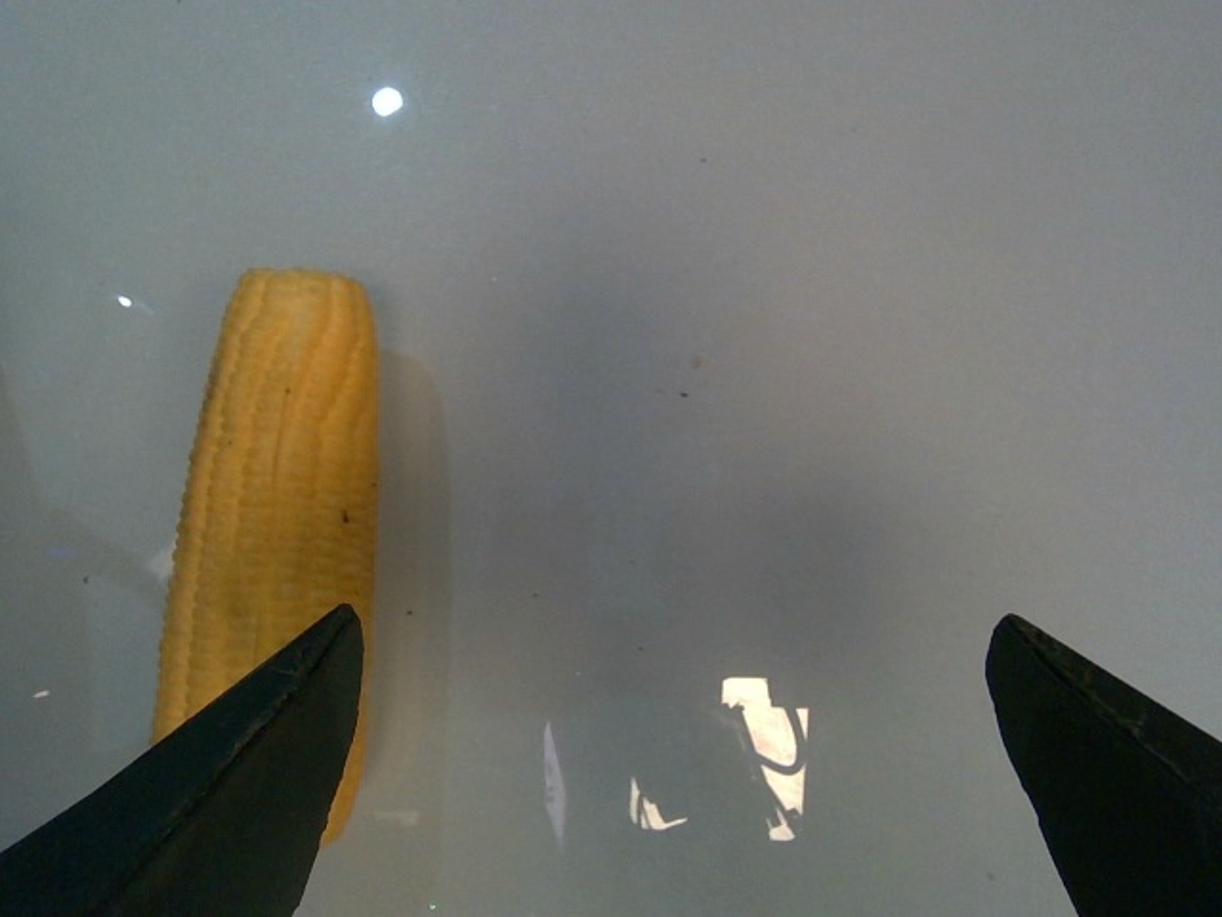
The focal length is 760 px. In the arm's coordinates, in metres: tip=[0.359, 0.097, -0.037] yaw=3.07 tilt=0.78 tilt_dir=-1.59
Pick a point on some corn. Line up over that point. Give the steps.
Corn: at (277, 526)
Where the gripper would land: (658, 654)
Error right in the picture ≈ -0.095 m
Error up in the picture ≈ 0.029 m
Picture right, in the arm's axes = (cos(yaw), sin(yaw)) = (cos(3.07), sin(3.07)) = (-0.997, 0.072)
Picture up, in the arm's axes = (-sin(yaw), cos(yaw)) = (-0.072, -0.997)
Move = error right × picture right + error up × picture up = -0.095 × (-0.997, 0.072) + 0.029 × (-0.072, -0.997) = (0.093, -0.036) m
Target = tip + move = (0.359, 0.097) + (0.093, -0.036) = (0.452, 0.061) m
Distance to move = √(0.093² + (-0.036)²) = 0.100 m
Already lined up (within 0.02 m)? 0.100 ≥ 0.02, so no
